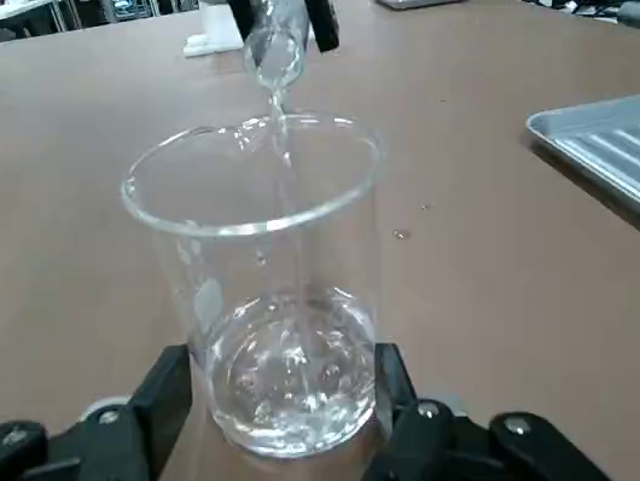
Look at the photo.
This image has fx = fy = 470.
1. Compute the distance between the fingertips and the tube at 277,35.
4.6 inches
